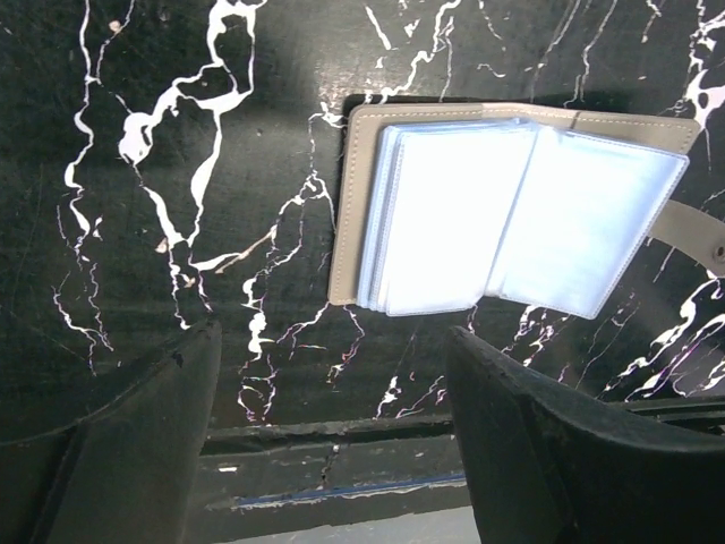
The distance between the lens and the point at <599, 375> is 39 cm.
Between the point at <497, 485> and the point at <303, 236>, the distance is 15 cm.
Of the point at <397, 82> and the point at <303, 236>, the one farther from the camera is the point at <303, 236>.
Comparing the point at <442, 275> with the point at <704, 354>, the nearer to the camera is the point at <442, 275>.
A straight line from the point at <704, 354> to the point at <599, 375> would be 10 cm long.
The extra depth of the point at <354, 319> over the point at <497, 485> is 17 cm.
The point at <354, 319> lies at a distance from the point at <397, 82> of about 13 cm.
